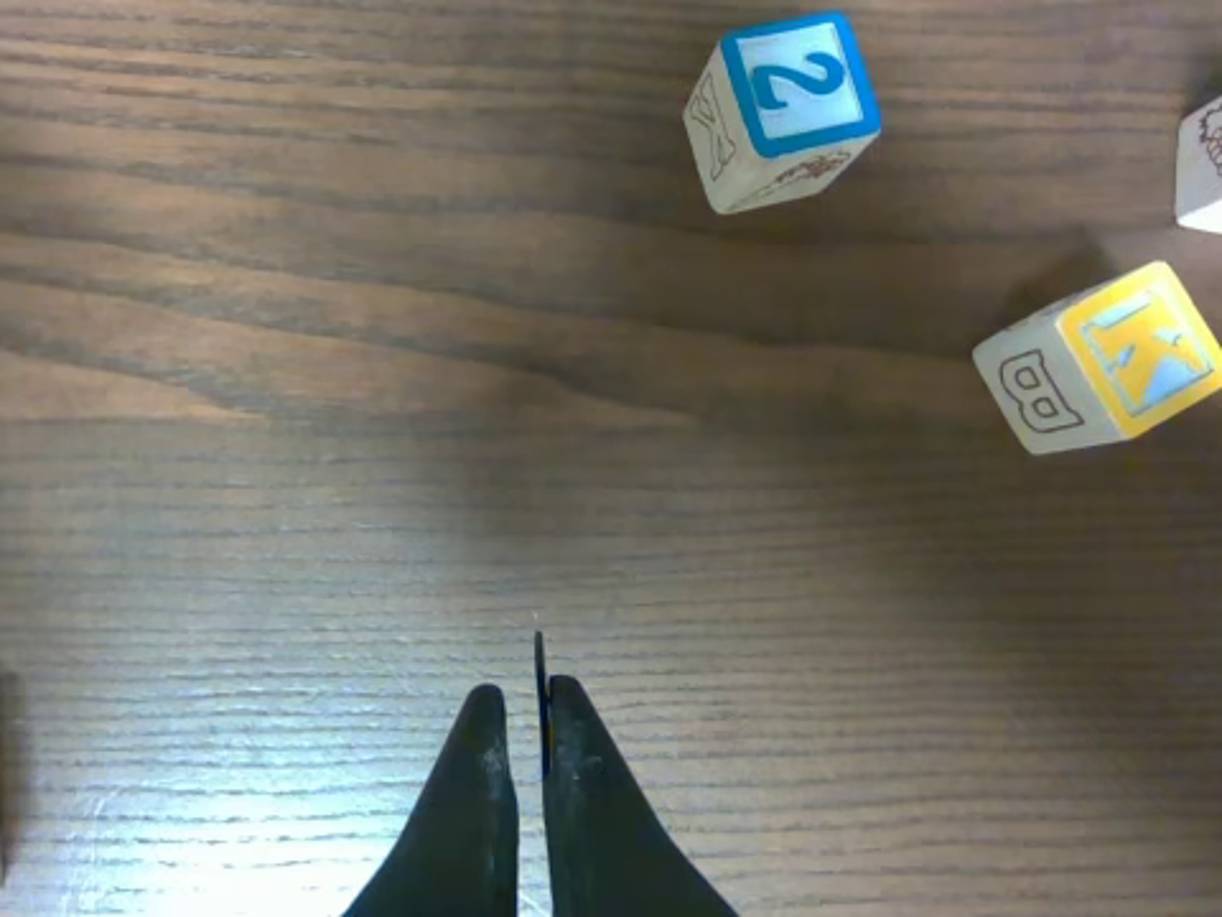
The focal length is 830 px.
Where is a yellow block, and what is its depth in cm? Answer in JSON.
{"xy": [1157, 368], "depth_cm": 17.2}
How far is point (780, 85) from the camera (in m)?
0.18
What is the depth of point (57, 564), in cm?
18.5
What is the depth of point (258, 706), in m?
0.18
